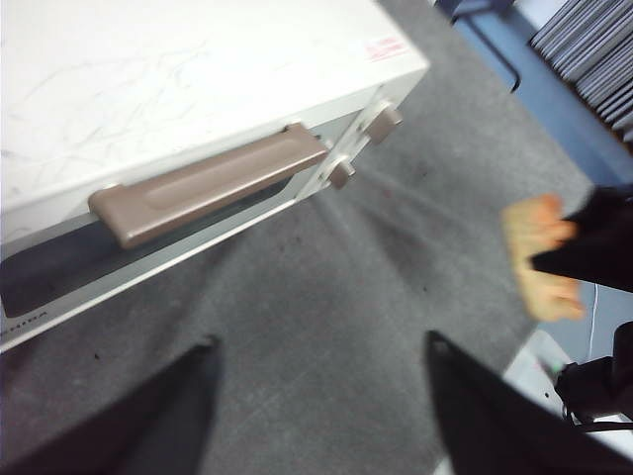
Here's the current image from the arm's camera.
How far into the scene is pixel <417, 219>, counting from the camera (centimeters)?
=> Approximately 58.5 cm
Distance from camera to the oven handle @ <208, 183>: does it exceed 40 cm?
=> No
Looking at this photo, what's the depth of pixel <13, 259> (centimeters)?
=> Approximately 20.5 cm
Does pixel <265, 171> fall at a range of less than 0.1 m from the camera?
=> No
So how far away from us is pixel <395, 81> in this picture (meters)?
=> Approximately 0.339 m
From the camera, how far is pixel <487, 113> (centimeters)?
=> Approximately 80.2 cm
